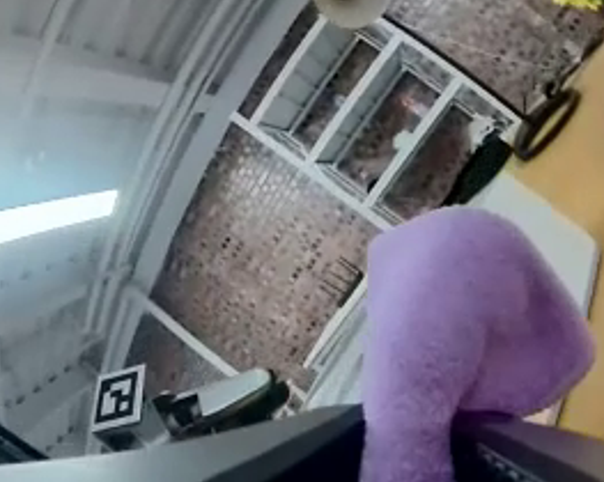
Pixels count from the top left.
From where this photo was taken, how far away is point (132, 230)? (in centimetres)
around 312.8cm
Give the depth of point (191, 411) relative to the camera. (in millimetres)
around 348mm
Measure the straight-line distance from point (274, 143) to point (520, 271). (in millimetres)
around 2113mm
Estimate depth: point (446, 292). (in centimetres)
around 9.3cm
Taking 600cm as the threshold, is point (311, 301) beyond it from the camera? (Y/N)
N
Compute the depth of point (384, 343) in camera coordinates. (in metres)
around 0.095m
